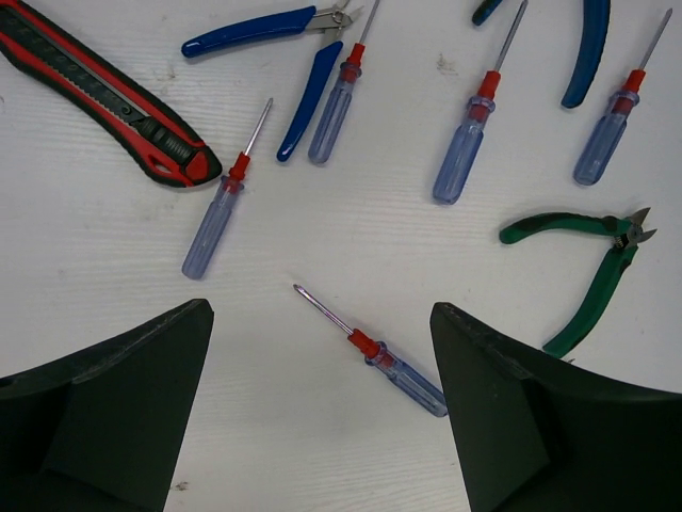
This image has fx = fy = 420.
I'd like the distance from the camera to the blue-handled screwdriver seen at (389,366). -> Around 30.2 cm.
What's the range from the camera to the surface at (27,306)? -> Around 25.0 cm.
how far is it the surface at (27,306) to the blue-handled screwdriver seen at (389,366) -> Around 23.7 cm.
Pick the farther one: the surface at (150,454) or the surface at (70,449). -> The surface at (150,454).
is the surface at (488,490) further away than 7 cm from cam
Yes or no? -> Yes.
Looking at this photo, what's the depth of the surface at (208,419)? -> Around 28.5 cm.
please estimate depth for the surface at (123,378) -> Around 9.0 cm.
What's the distance to the surface at (268,20) from the camera position? -> Around 26.2 cm.
